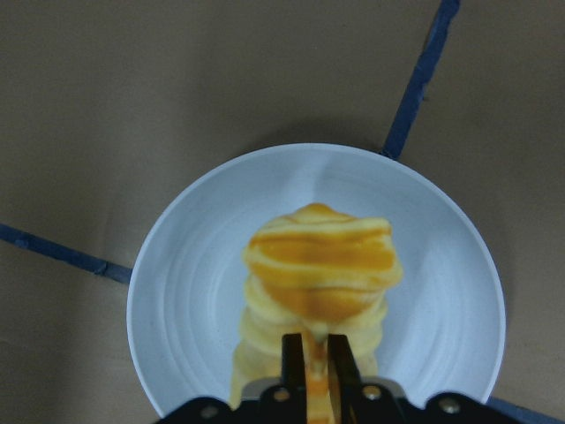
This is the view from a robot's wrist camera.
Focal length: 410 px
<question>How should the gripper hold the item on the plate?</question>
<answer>Grip it gently by its sides so it isn't squashed, and lift it straight up.</answer>
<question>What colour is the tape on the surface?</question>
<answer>The tape on the surface is dark blue.</answer>
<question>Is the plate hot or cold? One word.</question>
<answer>Unknown</answer>
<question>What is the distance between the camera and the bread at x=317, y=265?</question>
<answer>15.2 cm</answer>
